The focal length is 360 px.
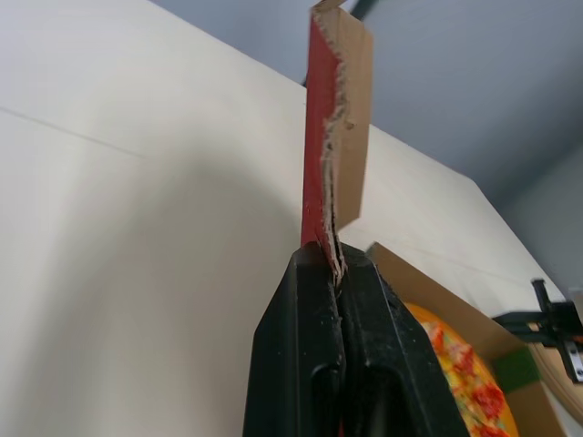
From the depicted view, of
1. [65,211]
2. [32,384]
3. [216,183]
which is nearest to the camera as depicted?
[32,384]

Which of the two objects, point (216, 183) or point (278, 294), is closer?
point (278, 294)

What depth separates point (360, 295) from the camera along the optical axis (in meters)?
0.067

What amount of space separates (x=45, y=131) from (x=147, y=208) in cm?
10.1

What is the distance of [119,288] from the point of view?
224 mm

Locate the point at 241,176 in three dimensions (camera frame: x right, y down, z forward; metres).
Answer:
(-0.053, -0.048, 0.387)

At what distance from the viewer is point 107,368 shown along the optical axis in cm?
19.1

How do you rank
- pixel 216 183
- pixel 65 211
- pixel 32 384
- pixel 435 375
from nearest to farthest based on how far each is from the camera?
pixel 435 375
pixel 32 384
pixel 65 211
pixel 216 183

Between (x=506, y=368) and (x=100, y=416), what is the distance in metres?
0.393

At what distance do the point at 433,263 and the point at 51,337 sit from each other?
1.524 ft

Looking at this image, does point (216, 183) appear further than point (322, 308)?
Yes

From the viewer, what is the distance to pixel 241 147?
0.425m

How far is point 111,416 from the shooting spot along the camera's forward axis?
0.583ft

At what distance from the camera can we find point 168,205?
0.299m

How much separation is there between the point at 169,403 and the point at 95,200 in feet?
0.501

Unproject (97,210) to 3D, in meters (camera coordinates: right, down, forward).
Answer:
(-0.139, -0.007, 0.256)

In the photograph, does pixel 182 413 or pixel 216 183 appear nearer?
pixel 182 413

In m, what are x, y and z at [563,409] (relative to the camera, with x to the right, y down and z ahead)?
(0.337, 0.233, 0.443)

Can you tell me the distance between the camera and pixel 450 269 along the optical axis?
53.8 cm

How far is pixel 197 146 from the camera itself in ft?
1.244

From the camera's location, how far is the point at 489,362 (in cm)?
40.1

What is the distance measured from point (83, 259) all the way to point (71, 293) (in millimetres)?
25

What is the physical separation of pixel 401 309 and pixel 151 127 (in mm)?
352
